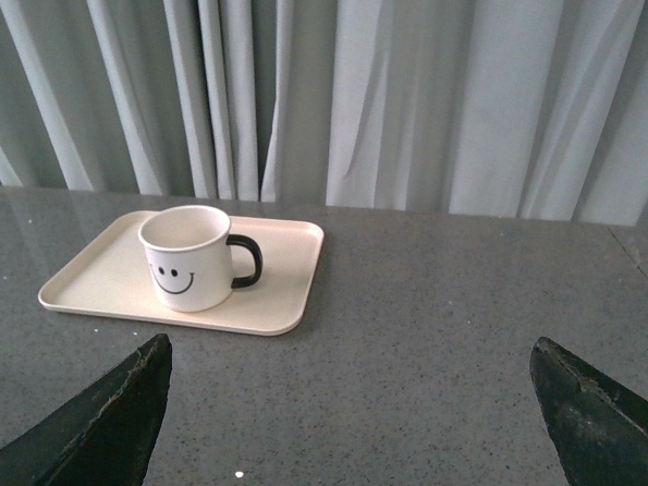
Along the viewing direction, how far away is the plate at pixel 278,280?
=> 20.7in
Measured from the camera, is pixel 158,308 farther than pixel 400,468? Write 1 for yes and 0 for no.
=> 1
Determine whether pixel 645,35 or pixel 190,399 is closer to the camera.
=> pixel 190,399
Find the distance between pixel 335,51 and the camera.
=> 22.5in
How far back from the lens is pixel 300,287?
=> 20.3in
